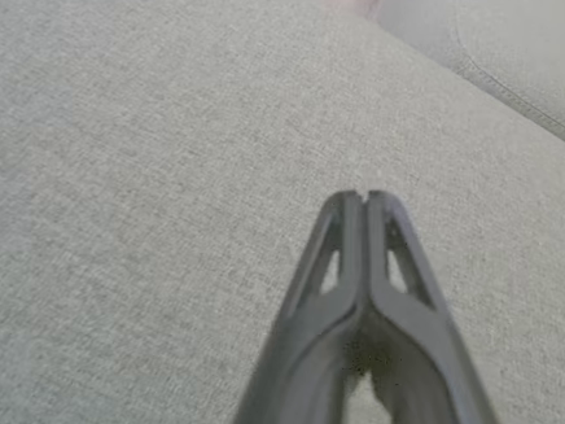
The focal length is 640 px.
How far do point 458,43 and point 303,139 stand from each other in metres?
0.435

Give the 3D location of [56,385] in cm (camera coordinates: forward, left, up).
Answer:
(17.4, 5.7, -4.4)

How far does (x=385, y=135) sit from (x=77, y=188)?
161mm

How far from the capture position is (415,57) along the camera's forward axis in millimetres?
443

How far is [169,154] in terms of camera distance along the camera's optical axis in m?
0.241

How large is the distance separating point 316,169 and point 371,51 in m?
0.158

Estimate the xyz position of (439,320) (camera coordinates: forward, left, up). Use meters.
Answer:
(0.076, -0.019, -0.013)

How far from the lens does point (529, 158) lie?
0.387 meters

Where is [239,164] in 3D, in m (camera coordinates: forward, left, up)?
(0.254, 0.017, 0.020)

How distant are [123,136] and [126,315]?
74 millimetres

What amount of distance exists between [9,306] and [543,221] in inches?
10.26

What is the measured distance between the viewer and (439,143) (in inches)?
13.35

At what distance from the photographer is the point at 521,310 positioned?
26.8 centimetres

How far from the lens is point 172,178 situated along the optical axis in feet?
0.768

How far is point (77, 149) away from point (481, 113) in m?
0.279

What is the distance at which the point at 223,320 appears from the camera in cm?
20.4

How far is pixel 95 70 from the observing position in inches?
10.13

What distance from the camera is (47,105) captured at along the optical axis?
23.4 cm
